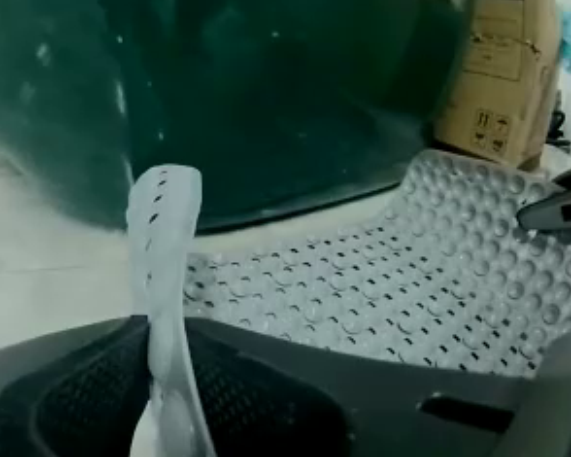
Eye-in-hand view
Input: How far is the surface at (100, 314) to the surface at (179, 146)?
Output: About 19.0 cm
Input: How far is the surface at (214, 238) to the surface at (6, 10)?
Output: About 36.2 cm
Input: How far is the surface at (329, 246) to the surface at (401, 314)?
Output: About 12.5 cm
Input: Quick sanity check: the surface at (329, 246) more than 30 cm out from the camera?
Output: Yes
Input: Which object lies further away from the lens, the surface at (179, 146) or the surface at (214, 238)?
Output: The surface at (214, 238)
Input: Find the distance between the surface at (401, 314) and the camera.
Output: About 32.5 cm
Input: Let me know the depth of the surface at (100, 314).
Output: About 24.2 cm
